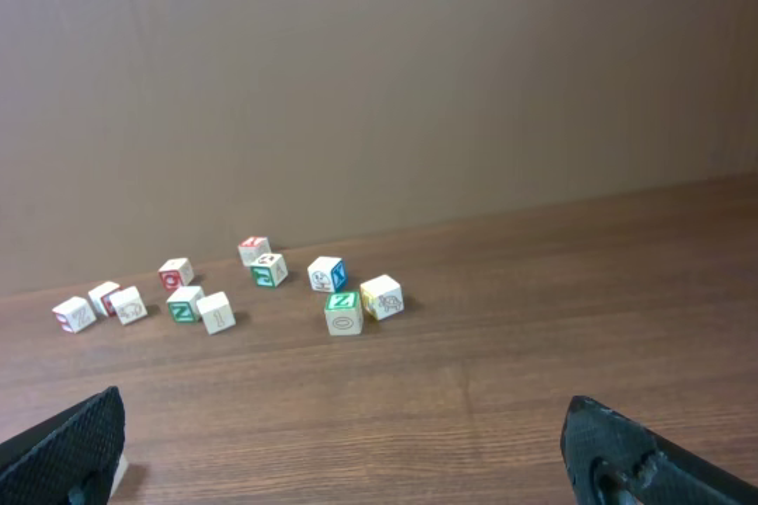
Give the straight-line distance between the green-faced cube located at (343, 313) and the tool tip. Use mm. roughly 336 mm
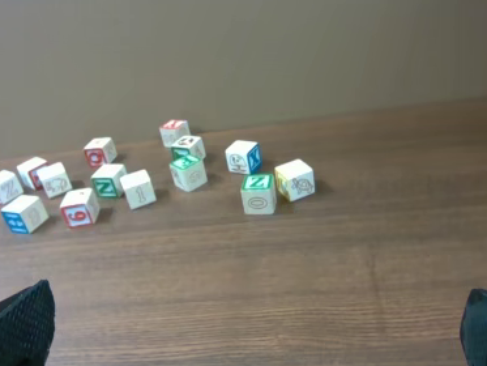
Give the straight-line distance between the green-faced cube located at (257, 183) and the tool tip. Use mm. roughly 335 mm
